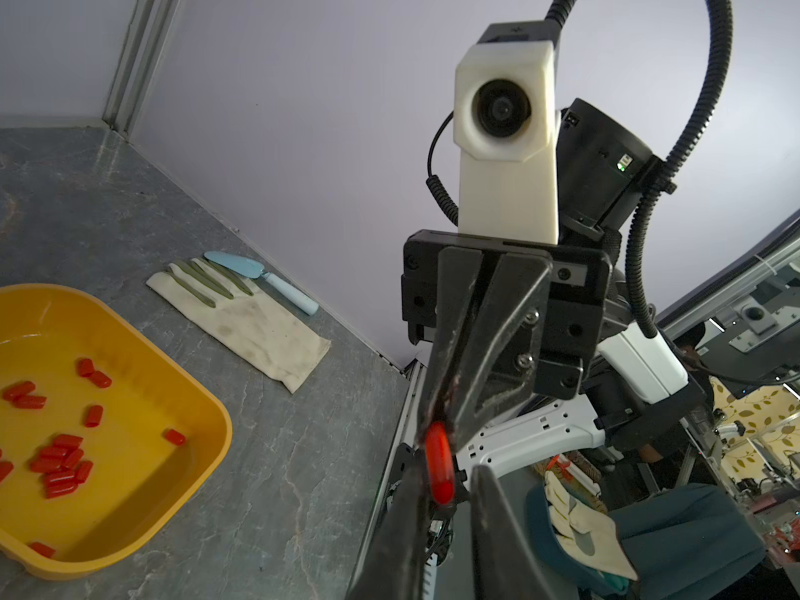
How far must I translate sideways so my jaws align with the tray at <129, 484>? The sideways correction needed to align the end effector with the tray at <129, 484> is 12.1 in left.
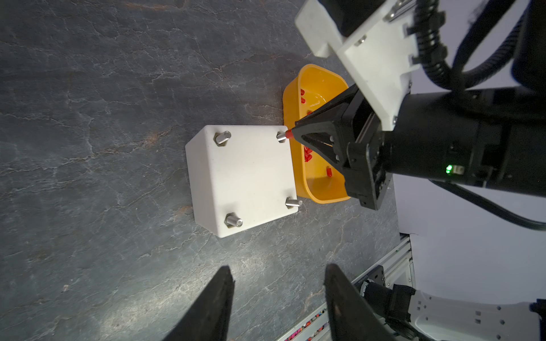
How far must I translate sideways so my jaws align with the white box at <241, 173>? The sideways correction needed to align the end effector with the white box at <241, 173> is 1.4 in left.
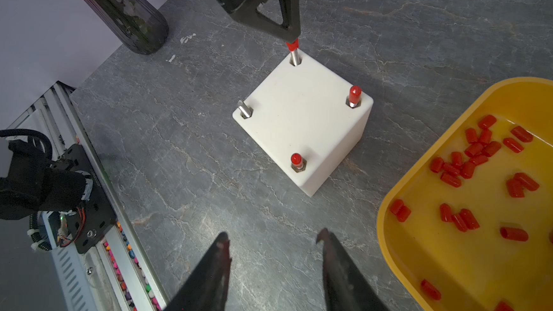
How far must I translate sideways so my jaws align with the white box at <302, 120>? The sideways correction needed to align the end effector with the white box at <302, 120> is 1.1 in right.
